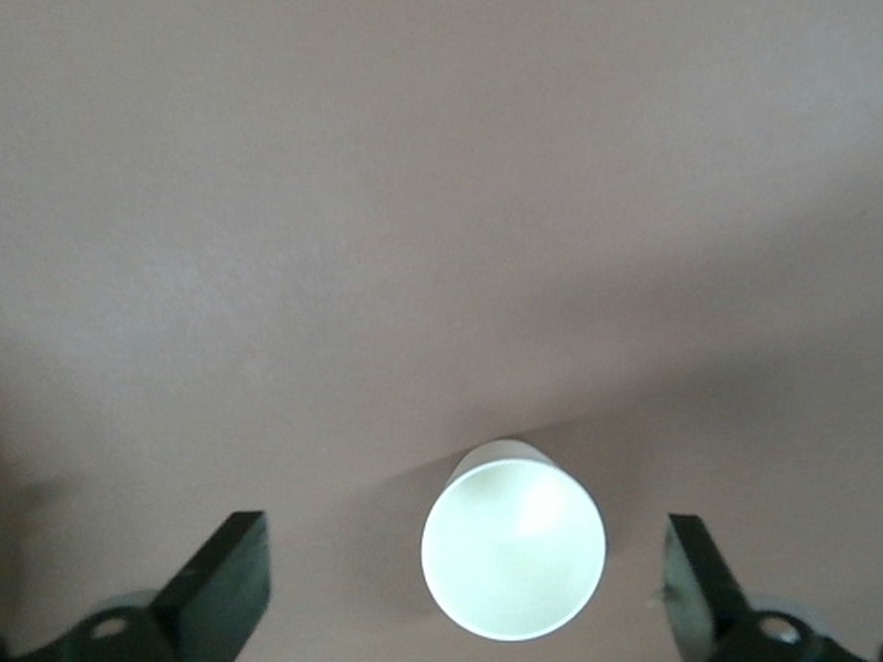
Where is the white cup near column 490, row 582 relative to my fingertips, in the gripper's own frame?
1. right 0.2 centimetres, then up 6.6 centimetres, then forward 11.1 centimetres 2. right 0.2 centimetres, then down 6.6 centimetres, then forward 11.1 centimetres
2.

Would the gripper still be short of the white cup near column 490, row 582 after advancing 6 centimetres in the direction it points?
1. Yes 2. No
1.

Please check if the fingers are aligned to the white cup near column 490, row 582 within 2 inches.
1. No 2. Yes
1.

